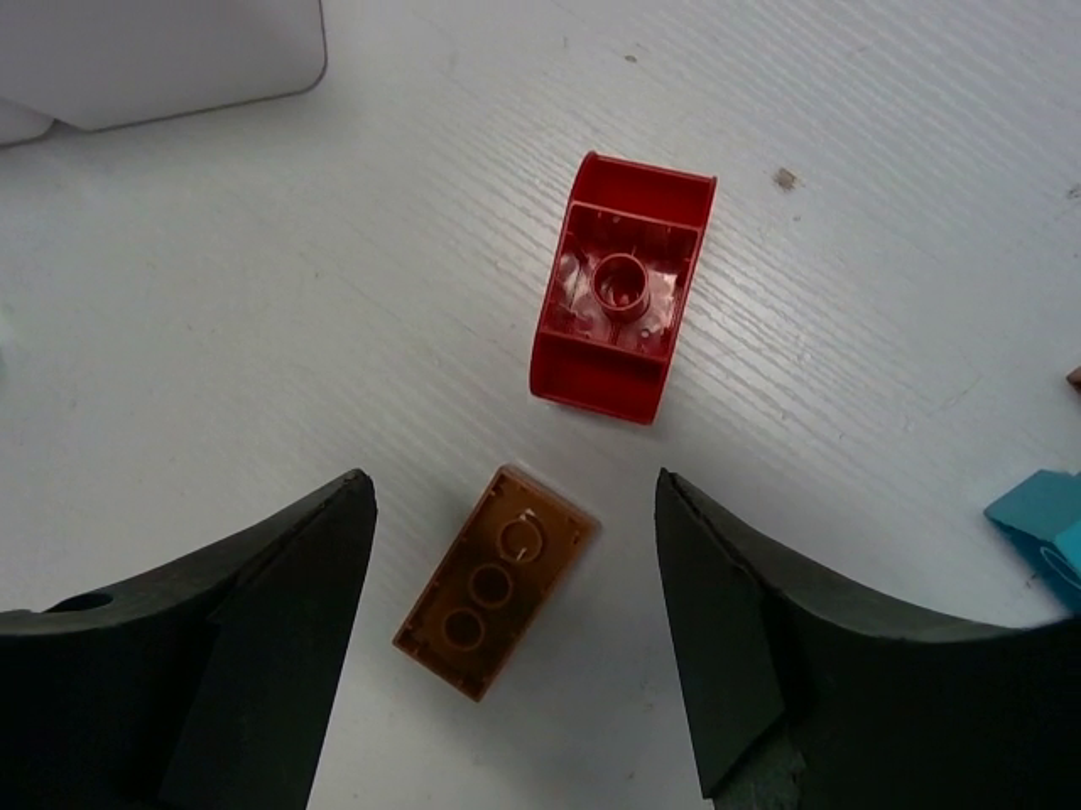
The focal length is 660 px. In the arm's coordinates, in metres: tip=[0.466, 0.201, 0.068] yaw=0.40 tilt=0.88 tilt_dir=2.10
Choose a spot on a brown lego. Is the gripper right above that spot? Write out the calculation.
Brown lego: pixel (524, 535)
Where the gripper would land: (546, 467)
Offset right in the picture ≈ -0.005 m
Offset up in the picture ≈ -0.020 m
Picture right, in the arm's axes = (cos(yaw), sin(yaw)) = (cos(0.40), sin(0.40)) = (0.921, 0.389)
Picture up, in the arm's axes = (-sin(yaw), cos(yaw)) = (-0.389, 0.921)
Move = offset right * picture right + offset up * picture up = -0.005 * (0.921, 0.389) + (-0.020) * (-0.389, 0.921) = (0.003, -0.020) m
Goal = tip + move = (0.466, 0.201) + (0.003, -0.020) = (0.469, 0.181) m
Length of the move = sqrt(0.003^2 + (-0.020)^2) = 0.02022 m
Lined up (within 0.02 m)? 0.02022 >= 0.02, so no
